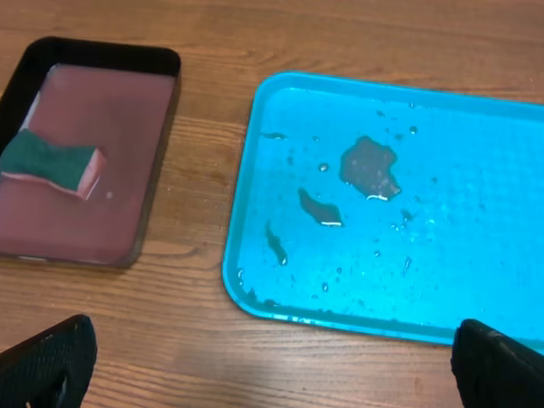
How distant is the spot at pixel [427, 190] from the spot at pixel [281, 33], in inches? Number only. 11.5
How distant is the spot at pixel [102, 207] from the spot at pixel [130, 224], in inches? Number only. 1.5
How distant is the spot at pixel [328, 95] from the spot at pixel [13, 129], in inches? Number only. 14.6
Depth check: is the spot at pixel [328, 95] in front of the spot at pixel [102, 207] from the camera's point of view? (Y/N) N
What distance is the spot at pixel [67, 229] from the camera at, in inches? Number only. 15.0
